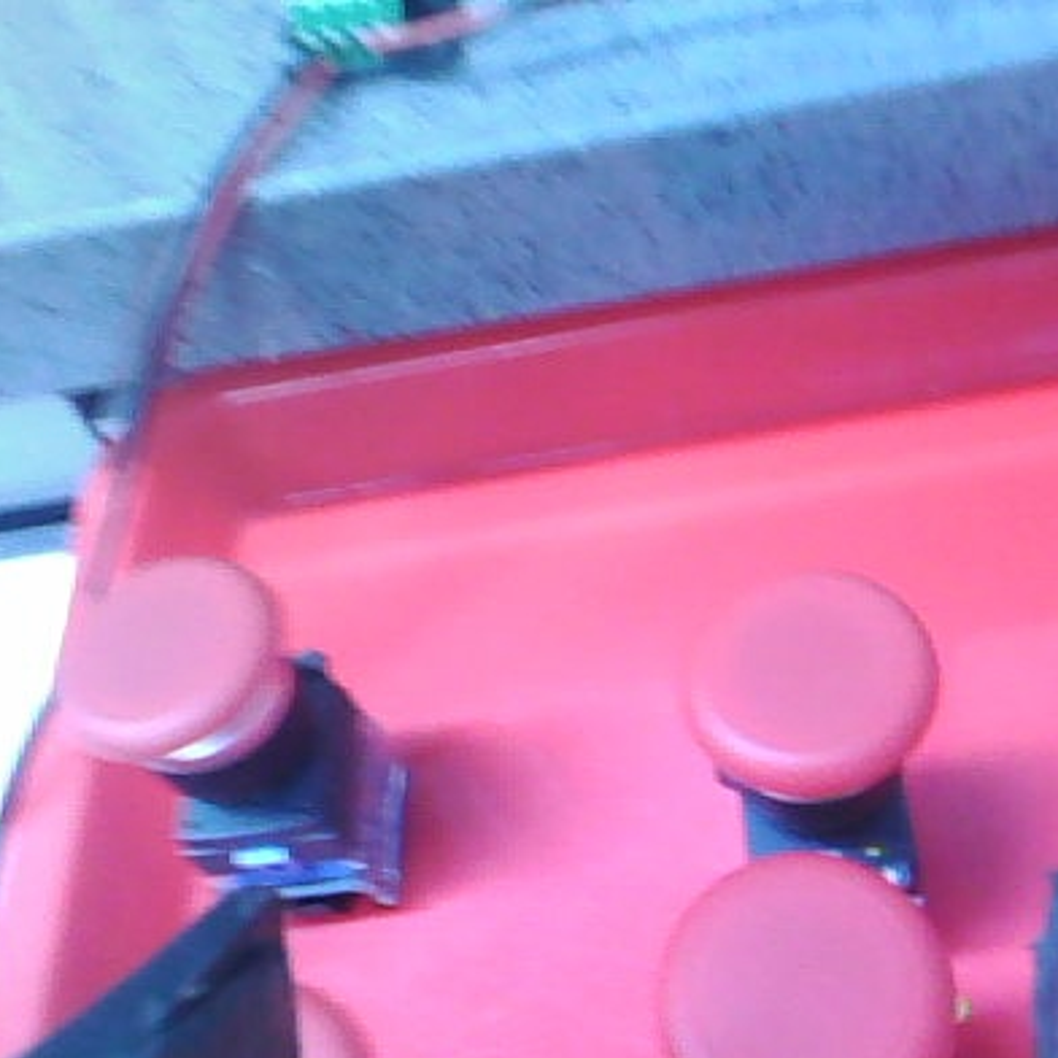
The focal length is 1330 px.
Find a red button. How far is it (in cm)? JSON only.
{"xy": [811, 991], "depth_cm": 16.9}
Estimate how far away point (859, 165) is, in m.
0.255
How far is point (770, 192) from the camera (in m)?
0.258
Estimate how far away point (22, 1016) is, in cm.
23.5
